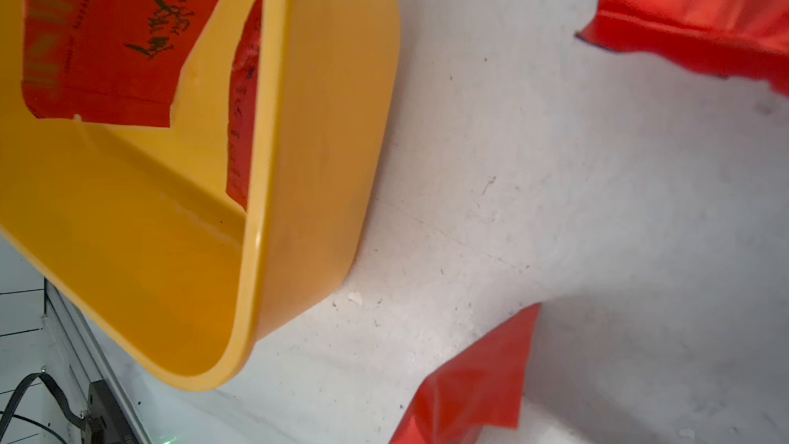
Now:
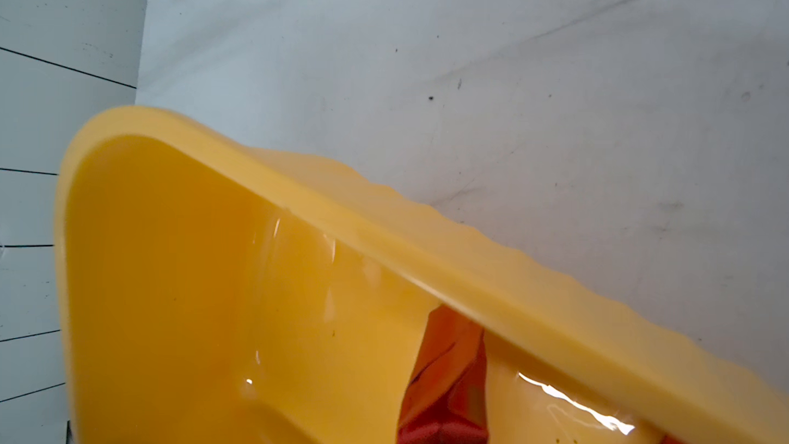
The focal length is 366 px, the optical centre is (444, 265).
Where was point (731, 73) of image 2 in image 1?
out of view
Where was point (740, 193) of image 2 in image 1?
out of view
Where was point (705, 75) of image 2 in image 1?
out of view
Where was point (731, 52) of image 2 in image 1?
out of view
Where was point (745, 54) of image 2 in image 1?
out of view
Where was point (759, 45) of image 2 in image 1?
out of view
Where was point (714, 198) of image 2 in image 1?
out of view
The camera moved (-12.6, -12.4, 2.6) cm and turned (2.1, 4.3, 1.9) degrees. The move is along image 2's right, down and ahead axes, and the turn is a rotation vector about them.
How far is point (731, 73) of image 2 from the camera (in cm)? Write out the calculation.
Match in image 1: out of view, so can't triangulate
Depth by eye ≈ 11.1 cm
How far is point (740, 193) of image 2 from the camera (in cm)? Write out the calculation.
Match in image 1: out of view, so can't triangulate
Depth by eye ≈ 11.1 cm
